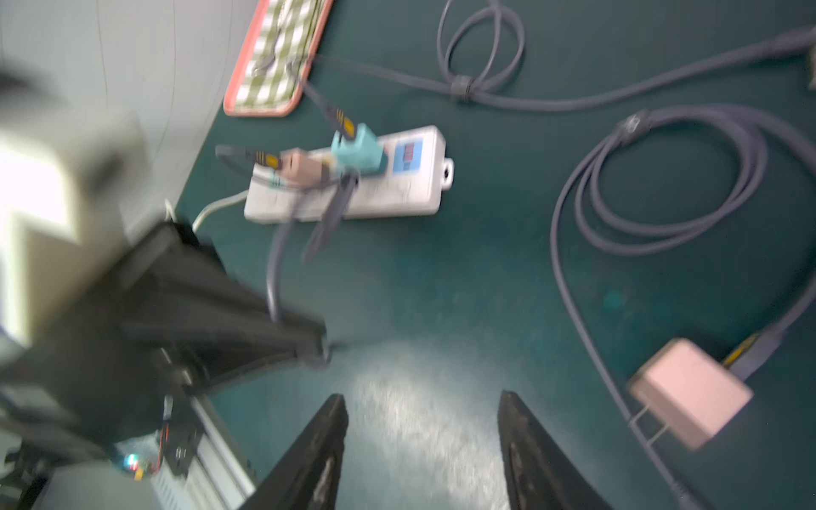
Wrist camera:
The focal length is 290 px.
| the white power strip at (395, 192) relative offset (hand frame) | 2.7 cm left, 0.1 cm up and 23.7 cm forward |
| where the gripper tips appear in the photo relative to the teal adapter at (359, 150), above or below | Below |
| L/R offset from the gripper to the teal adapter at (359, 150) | 6.0 cm left |
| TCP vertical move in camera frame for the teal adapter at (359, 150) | Up |
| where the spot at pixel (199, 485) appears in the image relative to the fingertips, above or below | Below |
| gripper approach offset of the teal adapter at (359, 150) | 22.9 cm |
